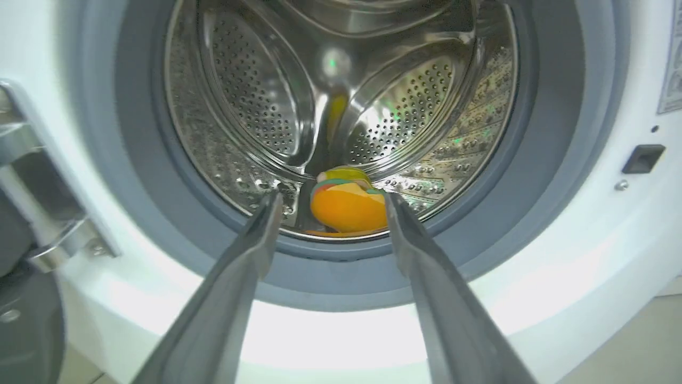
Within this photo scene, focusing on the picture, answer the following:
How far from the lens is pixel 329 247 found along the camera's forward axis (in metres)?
0.318

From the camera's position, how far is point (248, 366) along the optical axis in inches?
11.57

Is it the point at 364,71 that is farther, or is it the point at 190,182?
the point at 364,71

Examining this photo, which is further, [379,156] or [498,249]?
[379,156]

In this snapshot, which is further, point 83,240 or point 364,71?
point 364,71

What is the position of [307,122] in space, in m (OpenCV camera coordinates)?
(-0.062, -0.131, 0.544)

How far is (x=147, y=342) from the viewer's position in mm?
263

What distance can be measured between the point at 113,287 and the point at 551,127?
0.380m

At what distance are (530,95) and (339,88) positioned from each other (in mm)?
395

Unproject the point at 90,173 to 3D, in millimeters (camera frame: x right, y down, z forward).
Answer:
(-170, -9, 176)

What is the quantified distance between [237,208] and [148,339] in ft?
0.517

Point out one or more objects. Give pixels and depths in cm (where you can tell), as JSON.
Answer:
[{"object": "grey gasket", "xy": [134, 160], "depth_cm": 17.7}, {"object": "plush toy", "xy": [349, 205], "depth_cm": 42.5}, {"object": "shiny steel drum", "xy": [250, 107]}]

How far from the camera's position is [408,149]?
58.6 centimetres

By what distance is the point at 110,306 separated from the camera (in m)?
0.231

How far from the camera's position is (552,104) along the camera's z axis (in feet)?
0.556

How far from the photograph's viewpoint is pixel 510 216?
0.210 meters

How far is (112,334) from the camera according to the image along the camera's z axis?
10.16 inches

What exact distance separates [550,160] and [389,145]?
0.421 meters
